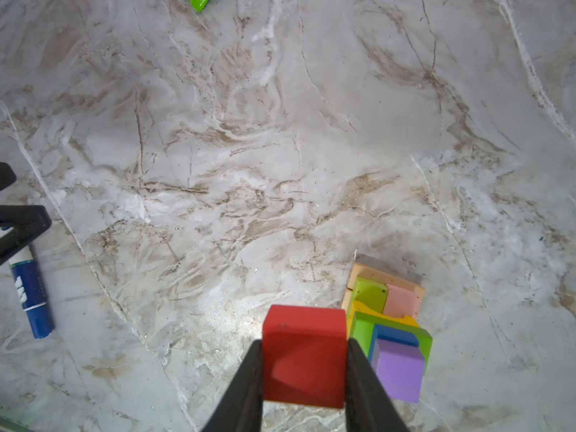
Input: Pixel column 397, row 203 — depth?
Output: 250mm or so.
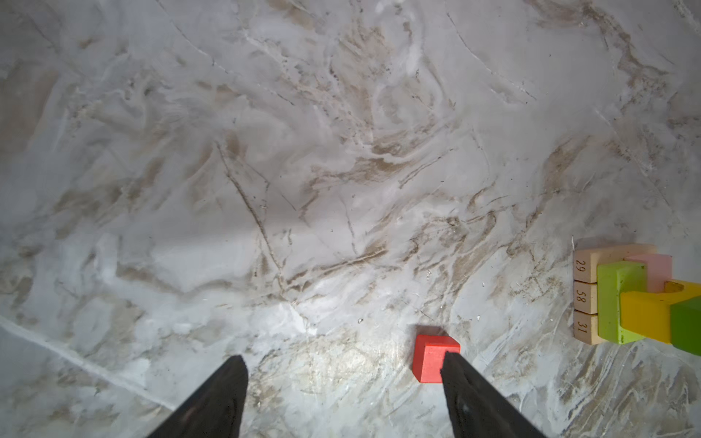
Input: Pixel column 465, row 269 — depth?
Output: 206mm or so.
